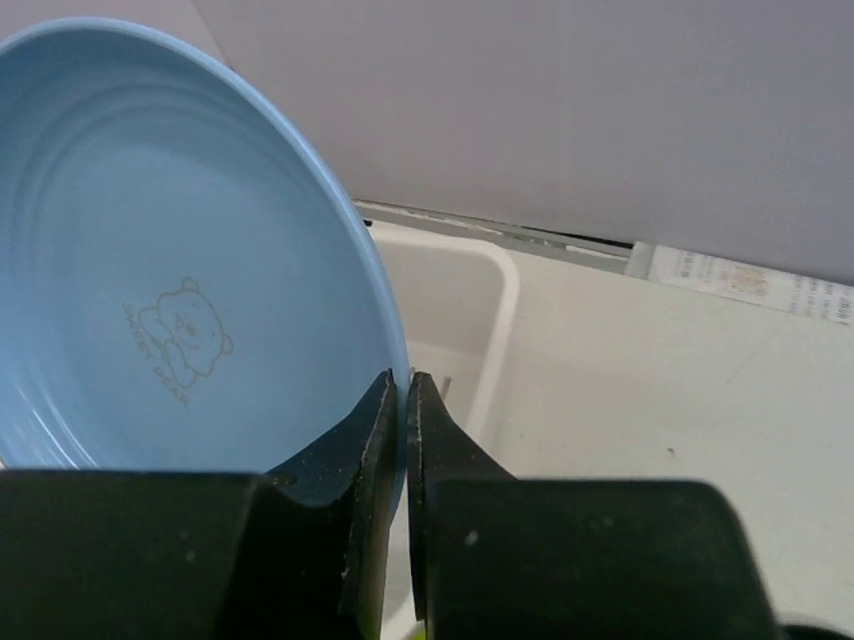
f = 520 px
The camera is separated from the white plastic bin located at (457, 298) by 42.9 cm.
